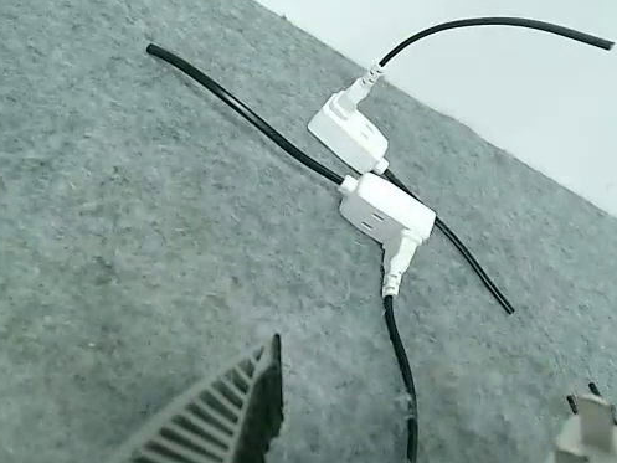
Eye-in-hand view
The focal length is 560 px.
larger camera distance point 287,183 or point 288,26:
point 288,26
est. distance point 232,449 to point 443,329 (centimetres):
18.6
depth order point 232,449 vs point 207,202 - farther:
point 207,202
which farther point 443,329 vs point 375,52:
point 375,52
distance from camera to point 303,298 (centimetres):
22.6
